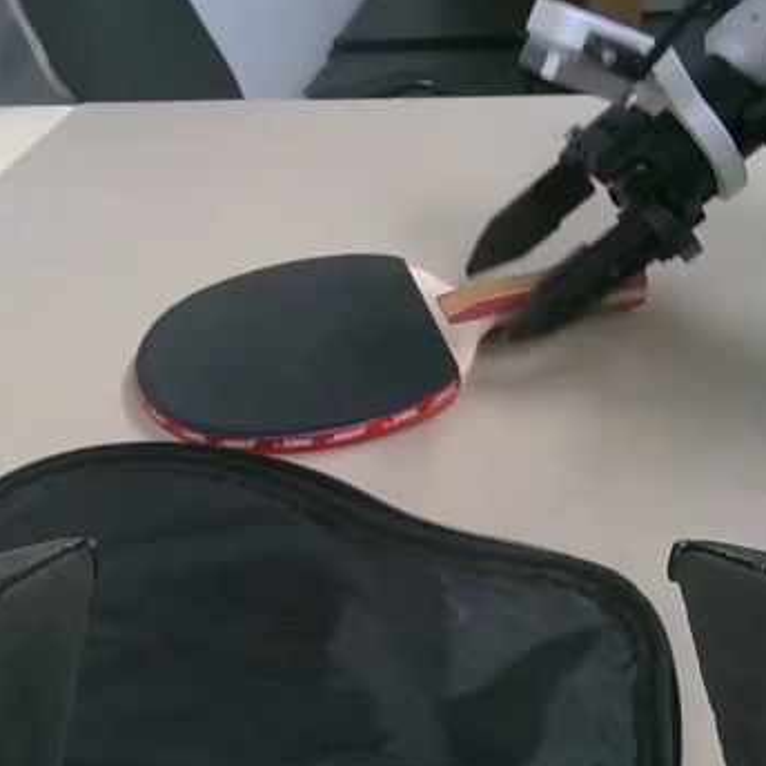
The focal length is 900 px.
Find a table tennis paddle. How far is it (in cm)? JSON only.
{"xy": [332, 350], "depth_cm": 41.7}
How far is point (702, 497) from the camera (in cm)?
33.3
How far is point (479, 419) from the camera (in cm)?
37.9
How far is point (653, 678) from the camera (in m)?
0.273
